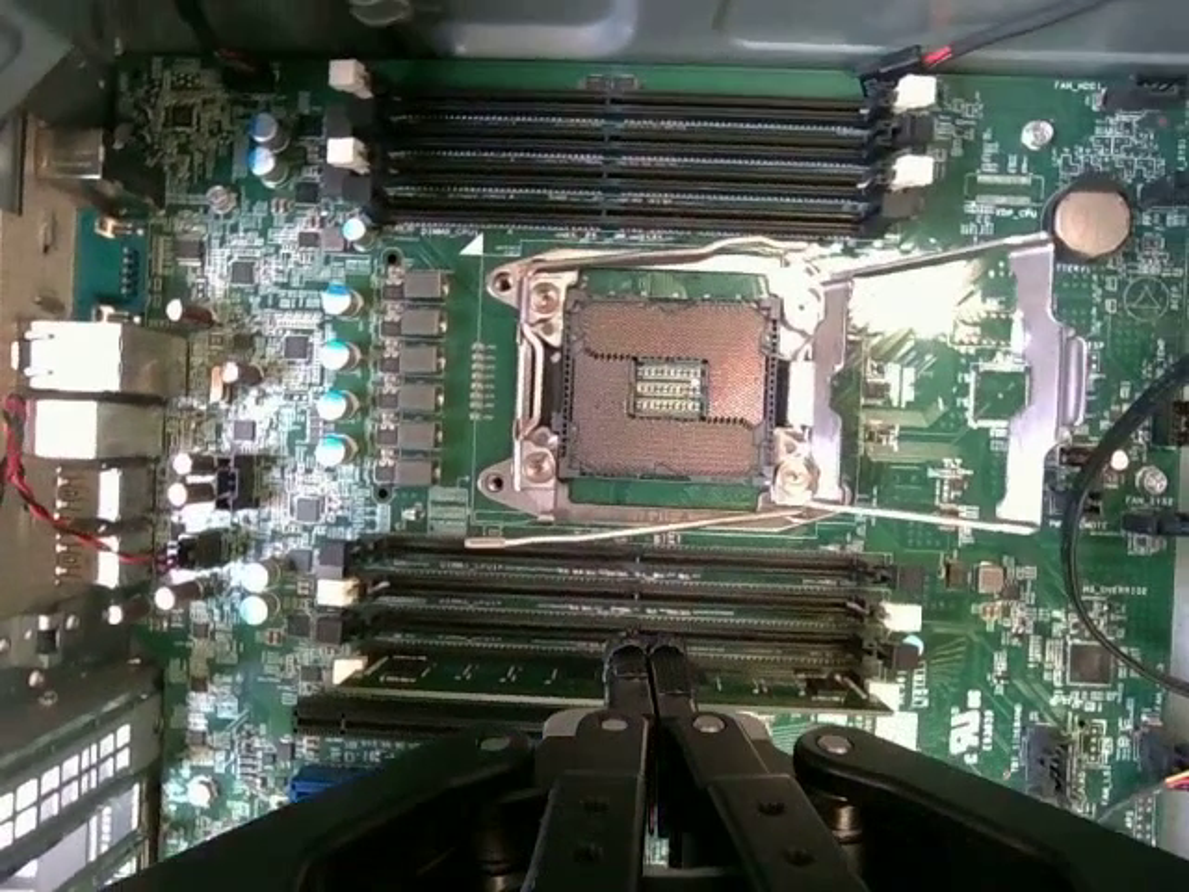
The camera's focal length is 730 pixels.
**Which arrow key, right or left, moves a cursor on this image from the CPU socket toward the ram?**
Left

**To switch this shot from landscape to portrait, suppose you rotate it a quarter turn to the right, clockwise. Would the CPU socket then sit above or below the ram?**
Below

